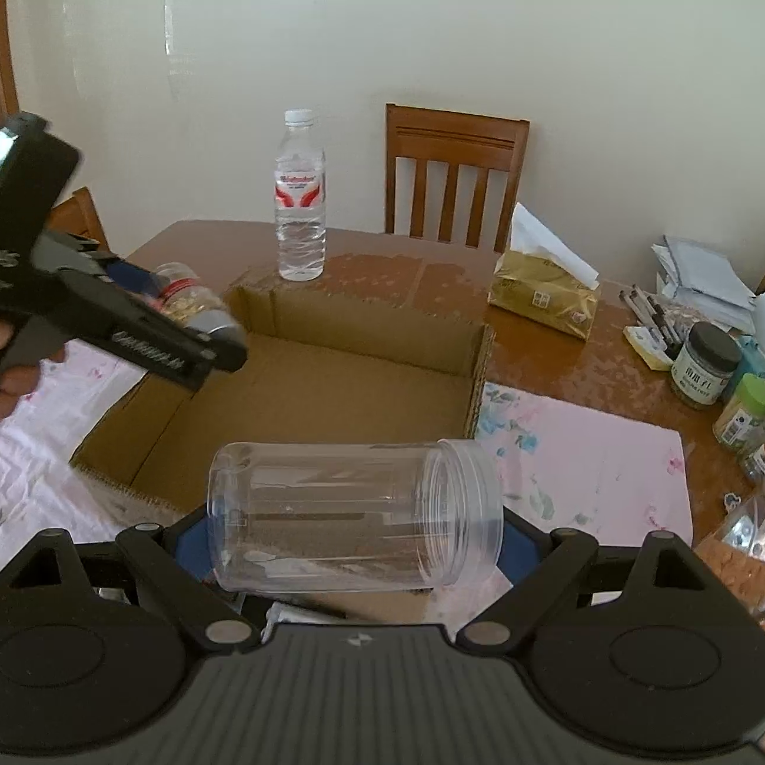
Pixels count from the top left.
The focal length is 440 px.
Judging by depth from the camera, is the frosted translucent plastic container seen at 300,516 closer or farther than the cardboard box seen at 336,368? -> closer
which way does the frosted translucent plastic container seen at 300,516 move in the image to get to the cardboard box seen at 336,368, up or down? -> up
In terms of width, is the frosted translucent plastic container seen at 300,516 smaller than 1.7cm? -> no
